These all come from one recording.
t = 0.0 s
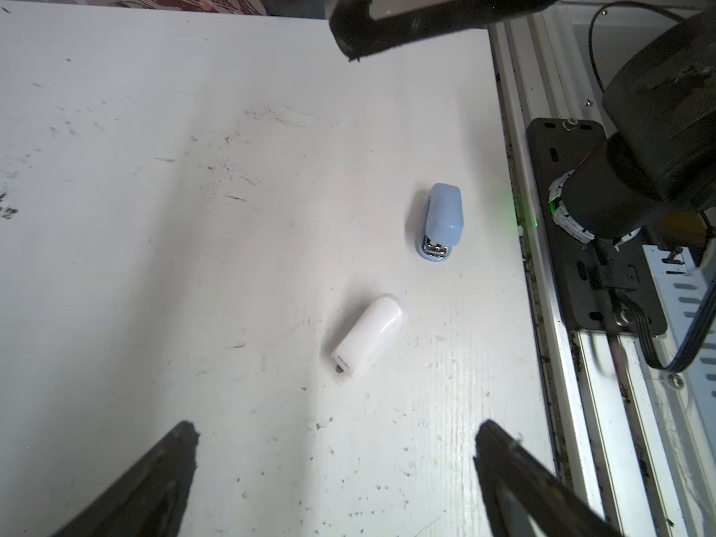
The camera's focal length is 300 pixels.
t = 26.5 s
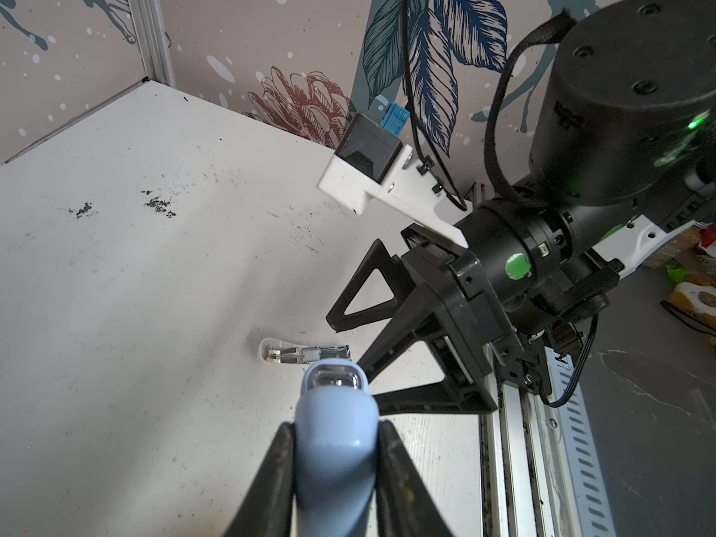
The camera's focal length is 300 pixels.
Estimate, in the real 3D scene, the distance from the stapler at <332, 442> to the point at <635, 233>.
They're about 37.9 cm apart.
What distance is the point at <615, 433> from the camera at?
The point at <615, 433> sits about 40.5 cm away.
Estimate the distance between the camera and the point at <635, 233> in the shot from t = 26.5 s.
Close to 32.3 cm.
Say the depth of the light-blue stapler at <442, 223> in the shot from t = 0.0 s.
About 23.5 cm.
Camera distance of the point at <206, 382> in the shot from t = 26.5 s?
It's 30.8 cm away.
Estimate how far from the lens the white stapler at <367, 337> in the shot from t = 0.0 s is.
Roughly 20.5 cm.
